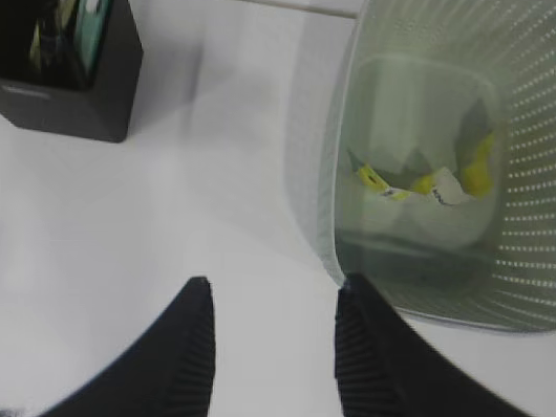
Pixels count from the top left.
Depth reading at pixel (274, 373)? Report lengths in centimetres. 34.1 cm
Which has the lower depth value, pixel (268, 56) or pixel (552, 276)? Pixel (552, 276)
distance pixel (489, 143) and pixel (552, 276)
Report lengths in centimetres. 11.0 cm
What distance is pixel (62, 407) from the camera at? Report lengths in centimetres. 7.2 cm
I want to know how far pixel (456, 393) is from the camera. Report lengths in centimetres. 7.3 cm
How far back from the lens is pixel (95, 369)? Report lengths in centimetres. 32.9 cm
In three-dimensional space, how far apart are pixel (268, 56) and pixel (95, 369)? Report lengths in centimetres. 24.0 cm
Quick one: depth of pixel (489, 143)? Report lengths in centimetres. 37.2 cm
